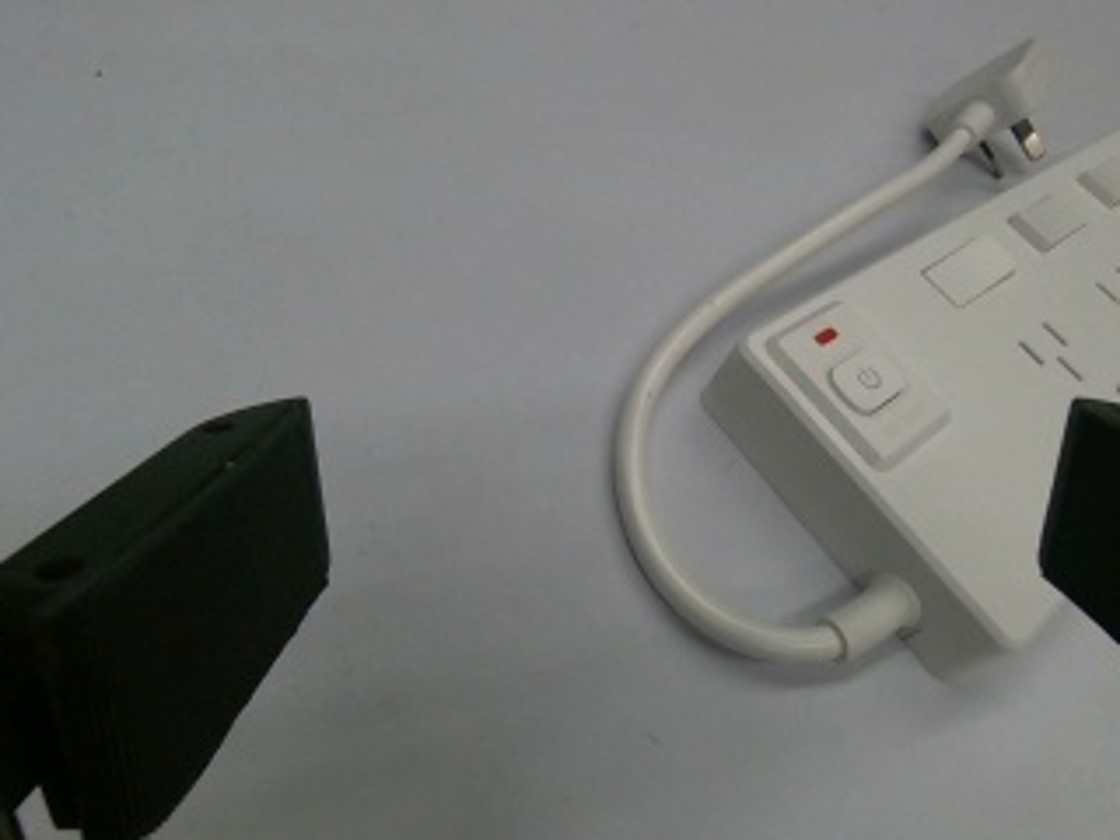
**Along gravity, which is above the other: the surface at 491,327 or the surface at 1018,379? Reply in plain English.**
The surface at 1018,379 is higher.

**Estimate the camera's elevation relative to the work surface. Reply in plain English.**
The camera is at 149 millimeters.

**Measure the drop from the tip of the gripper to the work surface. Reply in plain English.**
I'd estimate 58 millimeters.

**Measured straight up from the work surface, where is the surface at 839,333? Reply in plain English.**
It's 26 millimeters up.

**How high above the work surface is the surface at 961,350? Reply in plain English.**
It's 24 millimeters up.

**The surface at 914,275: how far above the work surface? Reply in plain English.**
Its height is 25 millimeters.

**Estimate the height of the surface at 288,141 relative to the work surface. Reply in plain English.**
Its height is 0 millimeters.

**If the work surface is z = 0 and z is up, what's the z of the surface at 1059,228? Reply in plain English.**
It's 26 millimeters up.

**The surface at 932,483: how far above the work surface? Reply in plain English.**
It's 24 millimeters up.

